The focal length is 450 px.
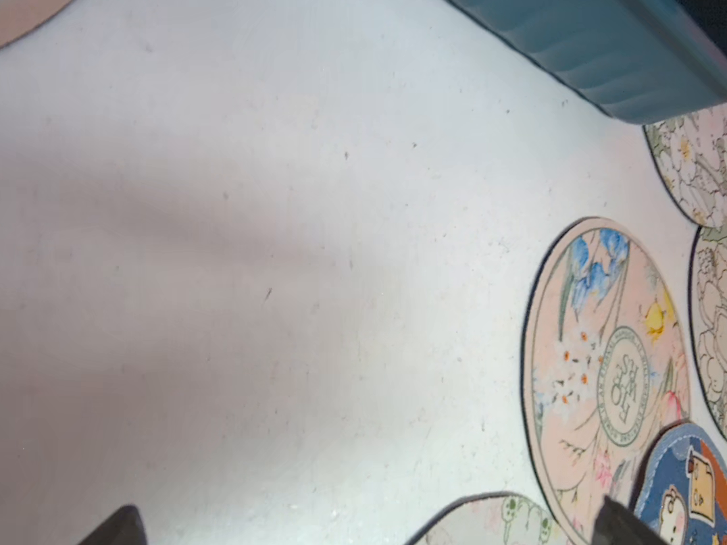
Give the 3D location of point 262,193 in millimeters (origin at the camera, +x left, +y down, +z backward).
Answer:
(33, -24, -149)

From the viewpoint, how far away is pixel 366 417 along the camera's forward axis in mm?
162

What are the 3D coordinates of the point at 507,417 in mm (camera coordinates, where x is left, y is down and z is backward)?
(-65, 62, -206)

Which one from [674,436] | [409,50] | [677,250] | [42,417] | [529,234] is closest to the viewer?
[42,417]

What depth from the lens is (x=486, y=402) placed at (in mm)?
199

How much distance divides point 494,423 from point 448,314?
2.05 inches

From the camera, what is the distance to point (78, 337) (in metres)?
0.116

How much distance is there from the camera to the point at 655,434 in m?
0.279

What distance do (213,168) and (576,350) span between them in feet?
0.655

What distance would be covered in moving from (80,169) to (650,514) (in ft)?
1.029

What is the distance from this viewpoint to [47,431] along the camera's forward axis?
11.0 centimetres

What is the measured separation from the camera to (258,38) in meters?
0.155

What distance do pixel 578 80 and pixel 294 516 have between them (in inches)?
9.44

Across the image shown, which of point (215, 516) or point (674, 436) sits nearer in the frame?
point (215, 516)

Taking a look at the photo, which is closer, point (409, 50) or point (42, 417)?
point (42, 417)

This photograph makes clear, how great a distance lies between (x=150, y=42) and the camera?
0.135 m

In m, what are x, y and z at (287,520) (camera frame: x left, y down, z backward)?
(0.024, 0.073, -0.141)

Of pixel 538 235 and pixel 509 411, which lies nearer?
pixel 509 411

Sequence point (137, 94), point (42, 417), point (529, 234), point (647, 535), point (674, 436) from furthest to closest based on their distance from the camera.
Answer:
1. point (674, 436)
2. point (529, 234)
3. point (137, 94)
4. point (42, 417)
5. point (647, 535)

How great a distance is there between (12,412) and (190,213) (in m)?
0.064

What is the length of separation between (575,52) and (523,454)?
0.595 feet

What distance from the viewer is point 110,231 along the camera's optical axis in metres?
0.123

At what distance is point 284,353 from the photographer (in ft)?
0.484
